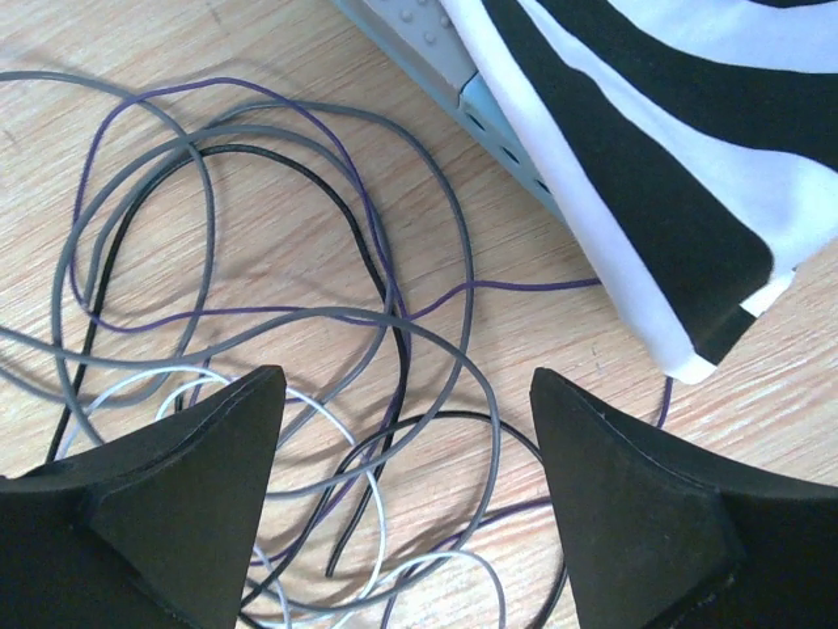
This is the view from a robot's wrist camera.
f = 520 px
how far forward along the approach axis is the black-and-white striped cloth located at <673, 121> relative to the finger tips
1.7 cm
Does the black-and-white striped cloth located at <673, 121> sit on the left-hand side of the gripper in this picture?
No
